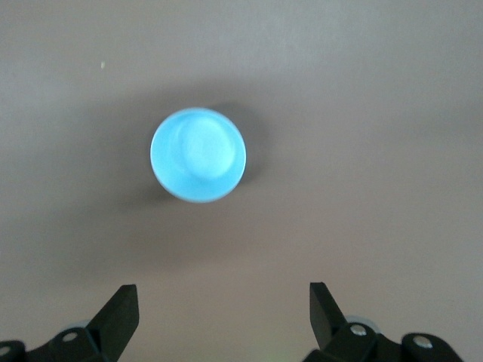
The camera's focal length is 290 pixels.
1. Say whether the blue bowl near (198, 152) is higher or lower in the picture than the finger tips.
The blue bowl near (198, 152) is higher in the picture.
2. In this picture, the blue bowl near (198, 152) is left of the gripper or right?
left
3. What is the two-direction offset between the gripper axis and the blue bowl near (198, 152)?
The gripper should go 49 mm to the left and 72 mm up.
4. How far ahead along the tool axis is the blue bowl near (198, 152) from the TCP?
253 mm ahead.
